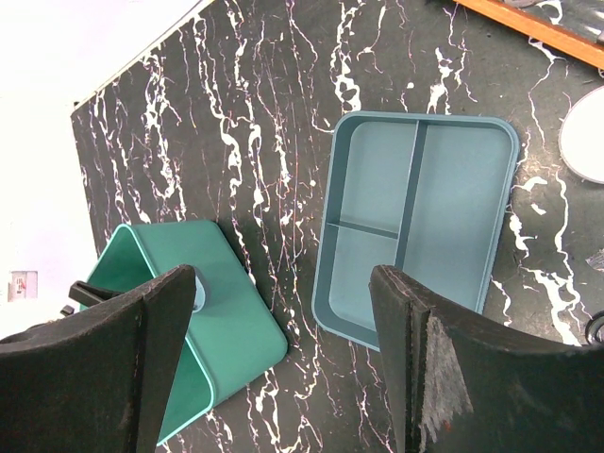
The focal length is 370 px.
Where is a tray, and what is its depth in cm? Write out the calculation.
Location: (458, 209)
Edges: (322, 219), (497, 242)
Size in pixels = √((497 − 322)² + (242 − 219)²) = 177 px
True size ≈ 15.5 cm
Depth = focal length × true size ÷ size in pixels = 370 × 15.5 ÷ 177 = 32.4 cm
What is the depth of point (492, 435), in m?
0.066
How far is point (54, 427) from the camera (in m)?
0.064
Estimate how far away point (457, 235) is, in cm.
32.1
